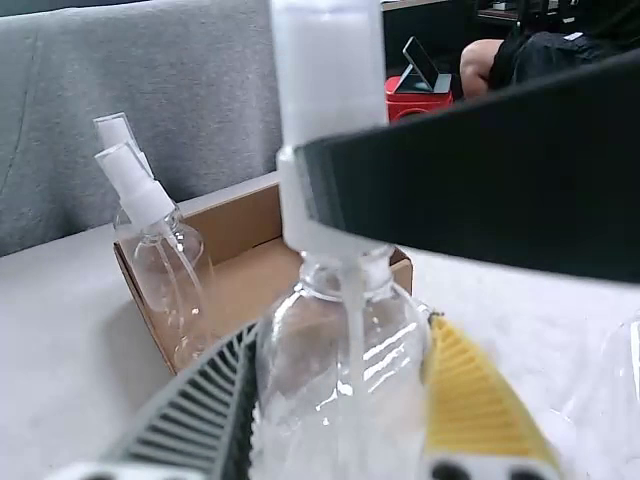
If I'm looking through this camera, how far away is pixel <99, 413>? 28.5 centimetres
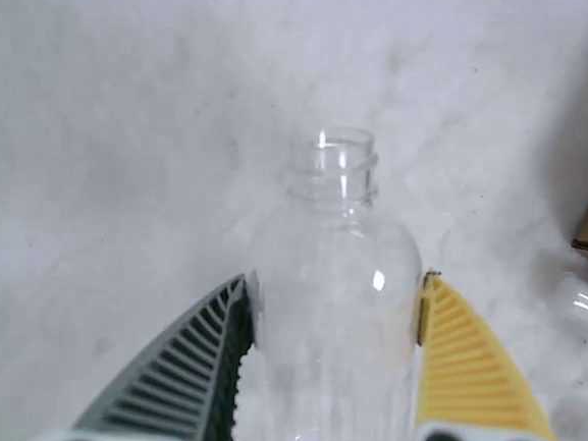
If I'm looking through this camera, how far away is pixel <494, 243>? 18.0 centimetres
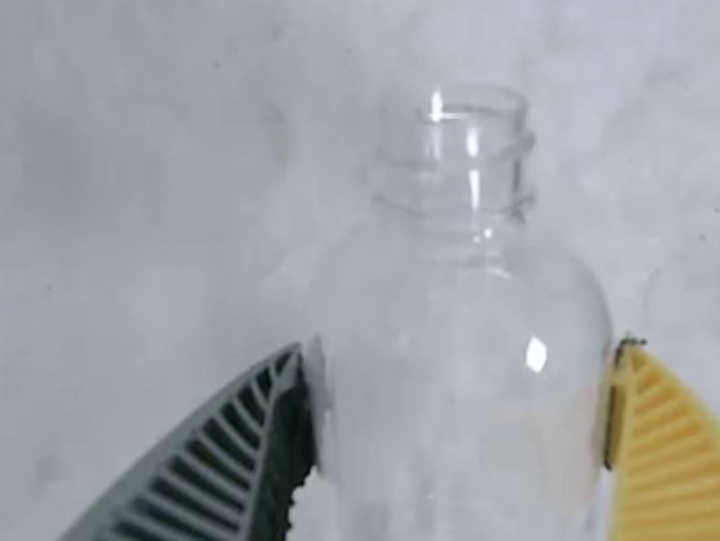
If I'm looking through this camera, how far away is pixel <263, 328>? 16.8 centimetres
